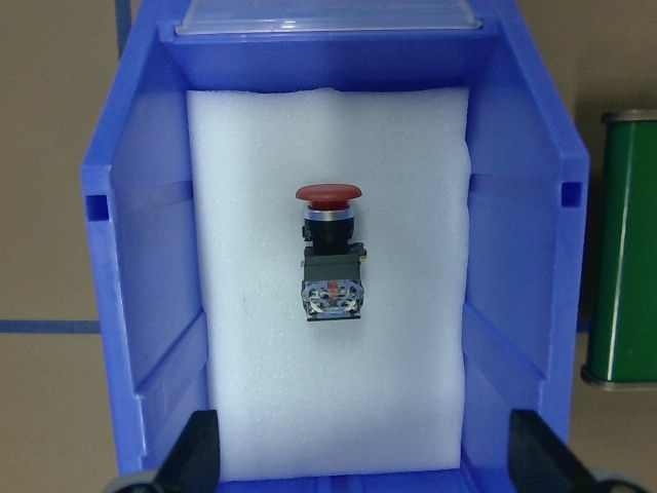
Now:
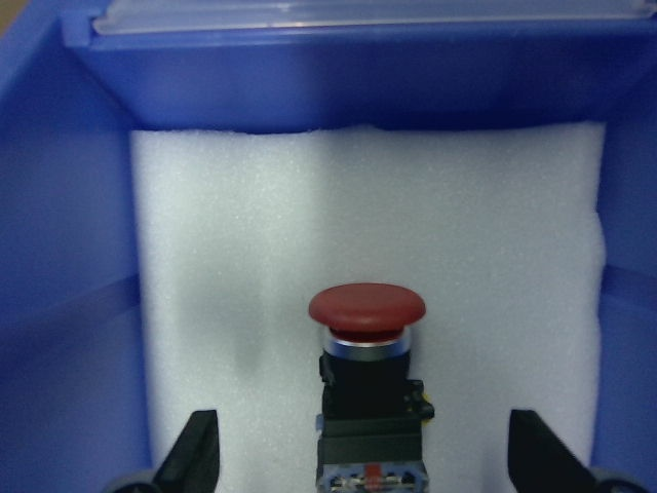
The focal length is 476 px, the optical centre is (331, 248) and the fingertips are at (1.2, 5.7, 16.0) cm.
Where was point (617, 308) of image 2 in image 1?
[478, 199]
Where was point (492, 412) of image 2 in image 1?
[404, 264]
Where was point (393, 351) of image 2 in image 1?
[343, 216]
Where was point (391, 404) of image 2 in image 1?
[343, 247]
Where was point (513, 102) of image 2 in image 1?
[413, 75]
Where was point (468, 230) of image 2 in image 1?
[390, 152]
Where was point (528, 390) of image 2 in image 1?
[426, 250]
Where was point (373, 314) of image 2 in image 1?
[331, 194]
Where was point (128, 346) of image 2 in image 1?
[187, 224]
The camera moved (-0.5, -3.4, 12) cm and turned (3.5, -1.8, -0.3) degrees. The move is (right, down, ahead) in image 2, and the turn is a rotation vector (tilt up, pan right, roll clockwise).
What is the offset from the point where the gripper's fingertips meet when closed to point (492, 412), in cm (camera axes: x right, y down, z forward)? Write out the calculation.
In image 1: (404, 264)
Lens distortion: small
With the camera's turn undone = (404, 264) rotated by (-3.5, 1.8, 0.3) degrees = (420, 294)
Shift in y = 294 − 412 = -118 px
Pixels from centre = 294 − 248 = 46 px
Depth = (focal length × move down − pixels from centre × move ahead) ÷ shift = (476 × (-3.4) − 46 × 12) ÷ (-118) = (-1618.4 − 552) ÷ (-118) = -2170.4 ÷ (-118) = 18.4 cm
Right of the camera = (x − centre x) × depth ÷ focal length = (492 − 331) × 18.4 ÷ 476 = 6.2 cm
Down from the camera = (y − centre y) × depth ÷ focal length = (412 − 248) × 18.4 ÷ 476 = 6.3 cm
From the fingertips = (right, down, depth) − fingertips = (6.2, 6.3, 18.4) − (1.2, 5.7, 16.0) = (5.0, 0.6, 2.4) cm
Would the fingertips close on that exact spot? no
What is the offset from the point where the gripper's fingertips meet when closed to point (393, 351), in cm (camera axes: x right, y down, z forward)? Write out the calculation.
In image 1: (343, 216)
Lens distortion: small
With the camera's turn undone = (343, 216) rotated by (-3.5, 1.8, 0.3) degrees = (358, 245)
Shift in y = 245 − 351 = -106 px
Pixels from centre = 245 − 248 = -3 px
Depth = (focal length × move down − pixels from centre × move ahead) ÷ shift = (476 × (-3.4) − (-3) × 12) ÷ (-106) = (-1618.4 − (-36)) ÷ (-106) = -1582.4 ÷ (-106) = 14.9 cm
Right of the camera = (x − centre x) × depth ÷ focal length = (393 − 331) × 14.9 ÷ 476 = 1.9 cm
Down from the camera = (y − centre y) × depth ÷ focal length = (351 − 248) × 14.9 ÷ 476 = 3.2 cm
From the fingertips = (right, down, depth) − fingertips = (1.9, 3.2, 14.9) − (1.2, 5.7, 16.0) = (0.7, -2.5, -1.1) cm
Would the fingertips close on that exact spot? no
